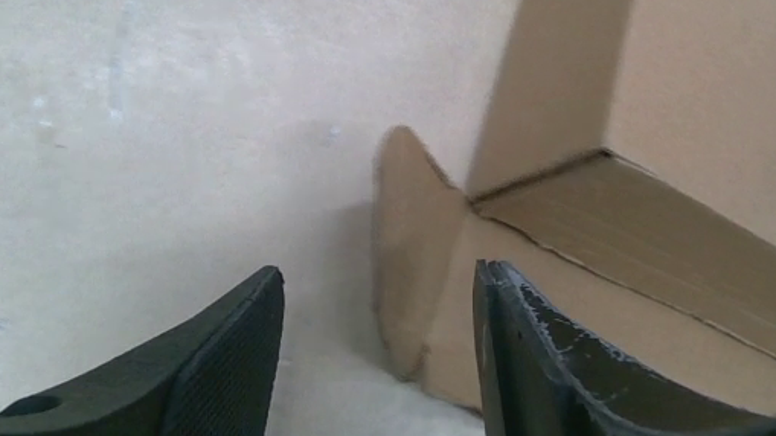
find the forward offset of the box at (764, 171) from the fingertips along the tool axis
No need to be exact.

~1 in.

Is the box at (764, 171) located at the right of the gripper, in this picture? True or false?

True.

